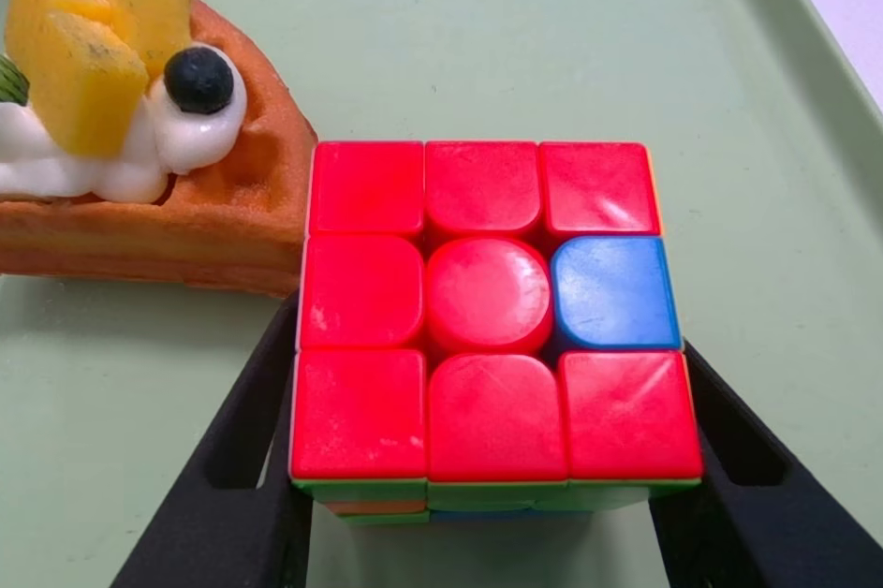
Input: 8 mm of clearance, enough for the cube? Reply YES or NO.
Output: NO.
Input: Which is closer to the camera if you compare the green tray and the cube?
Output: The cube.
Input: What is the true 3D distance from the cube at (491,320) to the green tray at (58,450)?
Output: About 114 mm.
